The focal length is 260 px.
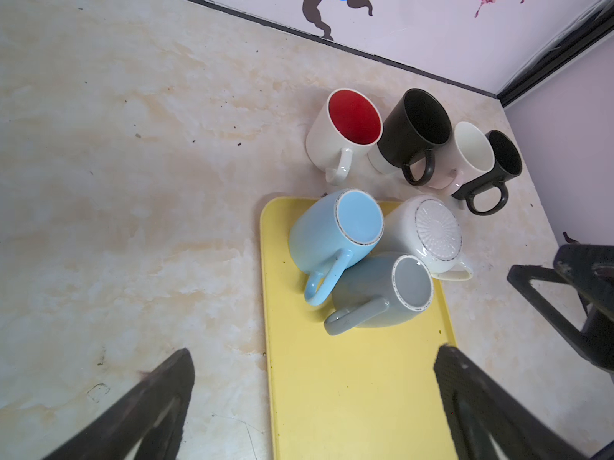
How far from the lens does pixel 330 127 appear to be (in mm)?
309

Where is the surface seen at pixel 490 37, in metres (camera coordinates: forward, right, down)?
(0.552, 0.418, -0.410)

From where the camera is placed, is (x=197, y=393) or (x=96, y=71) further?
(x=96, y=71)

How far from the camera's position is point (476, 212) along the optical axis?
450 mm

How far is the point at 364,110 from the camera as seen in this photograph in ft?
1.159

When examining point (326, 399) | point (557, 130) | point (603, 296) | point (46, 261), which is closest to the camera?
point (603, 296)

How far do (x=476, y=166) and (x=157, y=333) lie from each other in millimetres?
473

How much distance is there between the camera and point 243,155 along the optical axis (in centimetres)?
34.3

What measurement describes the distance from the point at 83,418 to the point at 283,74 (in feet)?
1.474

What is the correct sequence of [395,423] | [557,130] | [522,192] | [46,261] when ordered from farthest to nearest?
[557,130] > [522,192] > [395,423] > [46,261]

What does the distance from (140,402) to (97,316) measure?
9.03 inches

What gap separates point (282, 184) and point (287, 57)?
22.5cm

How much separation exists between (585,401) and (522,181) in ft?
1.355

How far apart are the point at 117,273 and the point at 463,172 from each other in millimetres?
445

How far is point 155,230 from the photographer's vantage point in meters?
0.280

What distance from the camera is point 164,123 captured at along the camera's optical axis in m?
0.316

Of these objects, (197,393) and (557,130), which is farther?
(557,130)

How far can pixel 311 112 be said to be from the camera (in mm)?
410

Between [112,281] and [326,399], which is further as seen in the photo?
[326,399]

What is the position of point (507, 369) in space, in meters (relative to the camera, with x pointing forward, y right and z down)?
(0.404, 0.317, 0.205)

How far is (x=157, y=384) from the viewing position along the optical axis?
0.258ft

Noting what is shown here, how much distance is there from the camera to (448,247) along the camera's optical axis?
306 millimetres

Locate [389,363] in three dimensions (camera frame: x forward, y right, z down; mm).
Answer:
(331, 106, 159)
